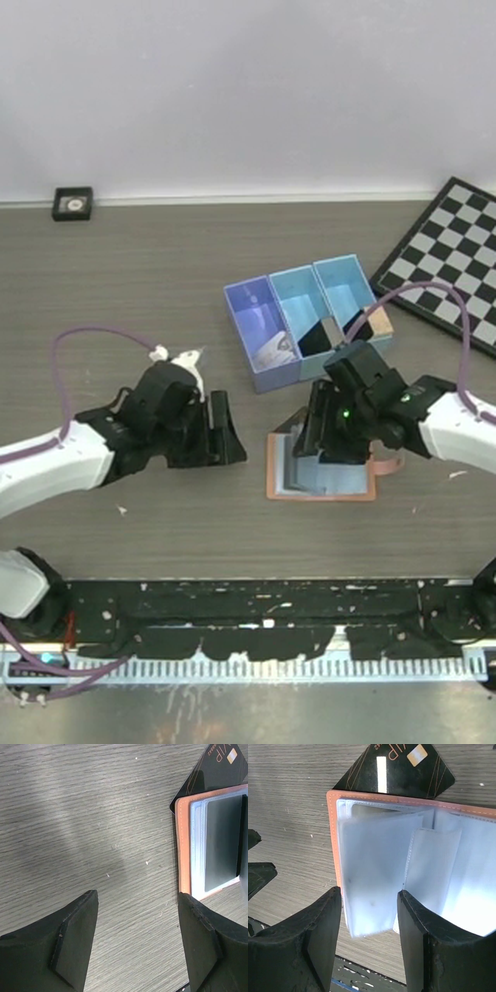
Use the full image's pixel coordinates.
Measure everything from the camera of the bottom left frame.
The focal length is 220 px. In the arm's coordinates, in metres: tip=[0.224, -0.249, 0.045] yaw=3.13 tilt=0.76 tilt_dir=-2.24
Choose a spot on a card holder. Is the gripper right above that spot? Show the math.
Card holder: pixel (184, 847)
Where the gripper would land: (115, 881)
Gap right in the picture ≈ 0.061 m
Gap up in the picture ≈ 0.023 m
Picture right, in the arm's axes = (cos(yaw), sin(yaw)) = (cos(3.13), sin(3.13)) = (-1.000, 0.012)
Picture up, in the arm's axes = (-sin(yaw), cos(yaw)) = (-0.012, -1.000)
Move = gap right · picture right + gap up · picture up = 0.061 · (-1.000, 0.012) + 0.023 · (-0.012, -1.000) = (-0.061, -0.022) m
Target = tip + move = (0.224, -0.249) + (-0.061, -0.022) = (0.163, -0.271) m
Distance to move = √((-0.061)² + (-0.022)²) = 0.065 m
Lined up (within 0.02 m)? 0.065 ≥ 0.02, so no
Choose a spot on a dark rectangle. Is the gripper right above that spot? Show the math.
Dark rectangle: pixel (224, 837)
Where the gripper would land: (115, 881)
Gap right in the picture ≈ 0.108 m
Gap up in the picture ≈ 0.028 m
Picture right, in the arm's axes = (cos(yaw), sin(yaw)) = (cos(3.13), sin(3.13)) = (-1.000, 0.012)
Picture up, in the arm's axes = (-sin(yaw), cos(yaw)) = (-0.012, -1.000)
Move = gap right · picture right + gap up · picture up = 0.108 · (-1.000, 0.012) + 0.028 · (-0.012, -1.000) = (-0.108, -0.027) m
Target = tip + move = (0.224, -0.249) + (-0.108, -0.027) = (0.116, -0.276) m
Distance to move = √((-0.108)² + (-0.027)²) = 0.111 m
Lined up (within 0.02 m)? 0.111 ≥ 0.02, so no
